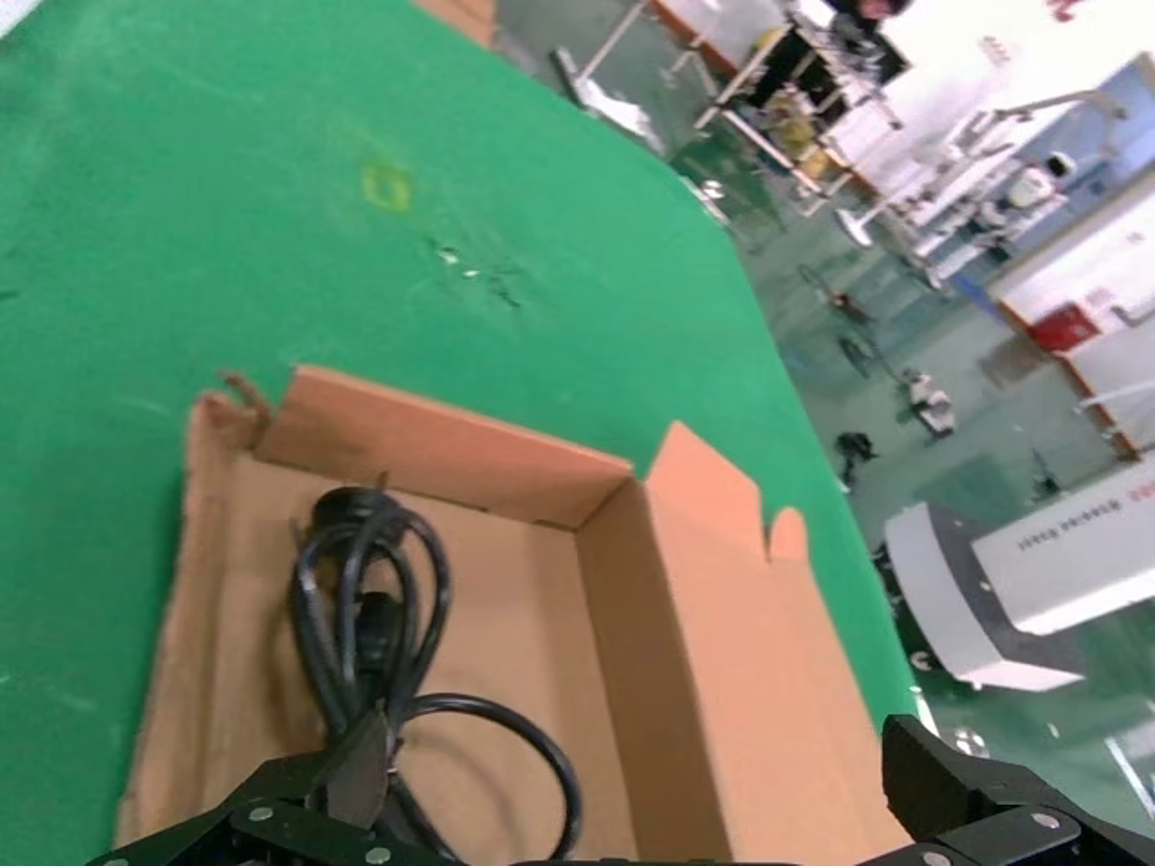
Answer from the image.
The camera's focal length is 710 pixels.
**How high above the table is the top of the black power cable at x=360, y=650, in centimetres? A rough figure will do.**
It reaches 5 centimetres.

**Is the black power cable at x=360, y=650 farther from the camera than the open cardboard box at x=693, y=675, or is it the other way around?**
The open cardboard box is deeper.

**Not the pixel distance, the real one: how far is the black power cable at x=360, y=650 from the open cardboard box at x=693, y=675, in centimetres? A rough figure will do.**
The distance is about 15 centimetres.

